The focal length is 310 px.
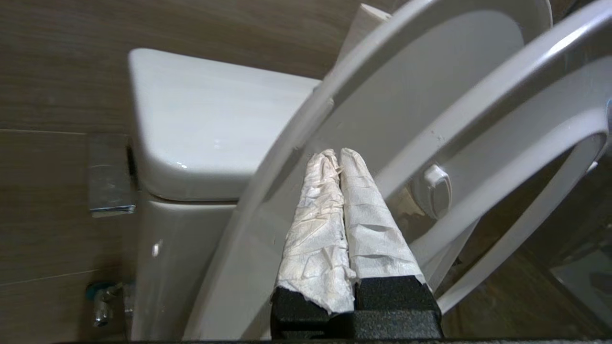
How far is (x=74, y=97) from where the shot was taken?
0.384 meters

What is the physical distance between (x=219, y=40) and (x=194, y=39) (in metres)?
0.033

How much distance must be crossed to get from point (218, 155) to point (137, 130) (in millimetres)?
59

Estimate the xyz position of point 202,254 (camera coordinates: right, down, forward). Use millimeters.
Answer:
(-81, 62, 239)

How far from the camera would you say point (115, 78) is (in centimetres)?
39.0

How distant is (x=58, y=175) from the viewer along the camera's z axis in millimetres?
435

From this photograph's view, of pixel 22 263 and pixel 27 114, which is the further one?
pixel 22 263

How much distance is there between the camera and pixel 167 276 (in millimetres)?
240

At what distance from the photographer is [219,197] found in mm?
211

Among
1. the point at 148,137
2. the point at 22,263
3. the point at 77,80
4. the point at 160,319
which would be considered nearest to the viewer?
the point at 148,137

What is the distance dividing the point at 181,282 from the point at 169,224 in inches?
2.73

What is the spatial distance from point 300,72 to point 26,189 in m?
0.432

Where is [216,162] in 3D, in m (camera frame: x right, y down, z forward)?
(-0.059, -0.008, 0.201)

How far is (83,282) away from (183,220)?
0.533m

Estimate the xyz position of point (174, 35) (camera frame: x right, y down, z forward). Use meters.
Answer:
(-0.169, -0.177, 0.391)

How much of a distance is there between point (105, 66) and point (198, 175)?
0.947 ft

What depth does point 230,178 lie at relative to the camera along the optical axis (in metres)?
0.205

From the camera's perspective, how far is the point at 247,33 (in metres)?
0.431

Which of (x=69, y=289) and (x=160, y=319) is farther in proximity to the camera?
(x=69, y=289)

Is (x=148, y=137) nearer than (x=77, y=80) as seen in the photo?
Yes

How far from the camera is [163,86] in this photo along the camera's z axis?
9.96 inches

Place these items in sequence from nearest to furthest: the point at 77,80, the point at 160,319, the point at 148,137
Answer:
1. the point at 148,137
2. the point at 160,319
3. the point at 77,80

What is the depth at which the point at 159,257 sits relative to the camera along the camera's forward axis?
225mm
